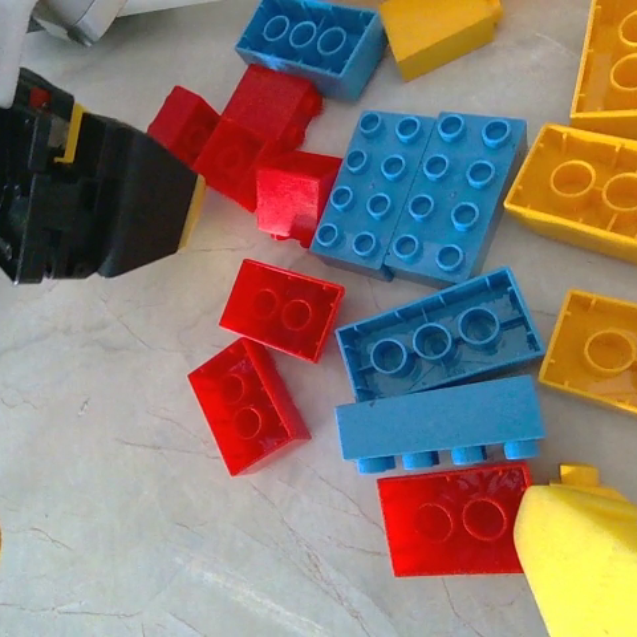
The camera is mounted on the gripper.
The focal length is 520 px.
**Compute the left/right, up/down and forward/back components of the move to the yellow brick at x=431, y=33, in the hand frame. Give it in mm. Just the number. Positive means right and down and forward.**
[73, -84, 175]

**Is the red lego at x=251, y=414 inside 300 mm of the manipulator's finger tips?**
Yes.

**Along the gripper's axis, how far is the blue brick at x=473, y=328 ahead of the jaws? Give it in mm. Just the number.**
96

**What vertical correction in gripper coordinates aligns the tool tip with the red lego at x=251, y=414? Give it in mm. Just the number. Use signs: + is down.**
57

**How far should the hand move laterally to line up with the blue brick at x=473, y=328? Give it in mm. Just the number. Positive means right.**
78

